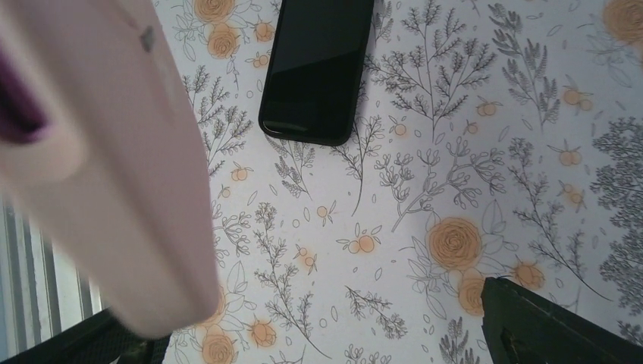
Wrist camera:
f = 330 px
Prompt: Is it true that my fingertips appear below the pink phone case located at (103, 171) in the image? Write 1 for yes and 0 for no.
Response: 1

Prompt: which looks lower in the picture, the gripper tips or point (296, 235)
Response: the gripper tips

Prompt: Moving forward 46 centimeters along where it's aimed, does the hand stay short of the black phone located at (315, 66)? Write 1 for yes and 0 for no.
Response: 0

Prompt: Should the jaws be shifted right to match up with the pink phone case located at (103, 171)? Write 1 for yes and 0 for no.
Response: 0

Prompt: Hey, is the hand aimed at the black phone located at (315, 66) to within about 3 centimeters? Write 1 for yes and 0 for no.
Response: 0

